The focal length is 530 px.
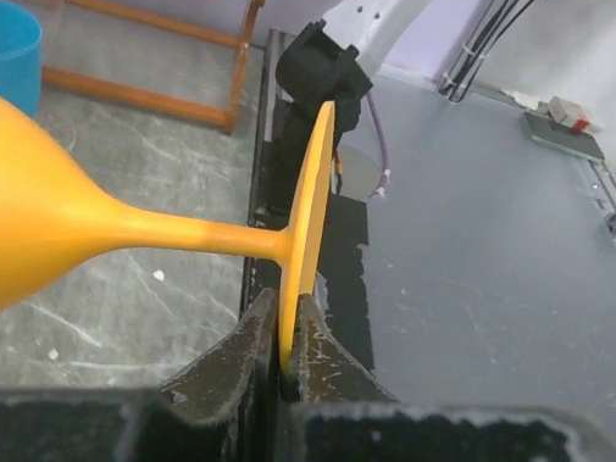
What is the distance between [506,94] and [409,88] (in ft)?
0.70

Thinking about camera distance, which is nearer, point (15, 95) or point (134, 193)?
point (15, 95)

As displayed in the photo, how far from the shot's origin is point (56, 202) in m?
0.13

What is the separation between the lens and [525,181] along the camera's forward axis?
0.75 metres

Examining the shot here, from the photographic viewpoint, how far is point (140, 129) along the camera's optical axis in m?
0.57

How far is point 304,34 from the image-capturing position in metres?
0.51

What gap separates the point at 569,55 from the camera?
1032mm

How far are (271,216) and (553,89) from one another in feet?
2.68

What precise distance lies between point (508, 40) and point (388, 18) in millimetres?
619

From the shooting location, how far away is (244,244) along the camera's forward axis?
0.437 ft

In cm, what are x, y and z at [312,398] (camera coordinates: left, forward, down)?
(-0.1, 7.8, 2.5)

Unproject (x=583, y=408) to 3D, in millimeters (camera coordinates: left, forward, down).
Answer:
(-267, 501, 173)

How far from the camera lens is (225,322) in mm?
443

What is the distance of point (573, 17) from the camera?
97.7 centimetres

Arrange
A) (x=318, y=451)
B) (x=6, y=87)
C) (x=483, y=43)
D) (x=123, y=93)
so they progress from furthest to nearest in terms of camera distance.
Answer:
(x=483, y=43) > (x=123, y=93) > (x=6, y=87) > (x=318, y=451)

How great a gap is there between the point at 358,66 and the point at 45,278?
0.41m

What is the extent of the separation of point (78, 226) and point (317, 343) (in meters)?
0.07

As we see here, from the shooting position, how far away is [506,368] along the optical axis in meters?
0.50

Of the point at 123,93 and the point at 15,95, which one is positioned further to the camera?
the point at 123,93

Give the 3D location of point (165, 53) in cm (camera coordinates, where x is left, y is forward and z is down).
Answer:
(18.1, 67.3, -22.6)

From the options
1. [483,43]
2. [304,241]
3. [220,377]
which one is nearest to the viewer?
[220,377]

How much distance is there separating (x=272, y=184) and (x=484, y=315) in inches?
10.24

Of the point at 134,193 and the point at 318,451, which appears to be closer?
the point at 318,451
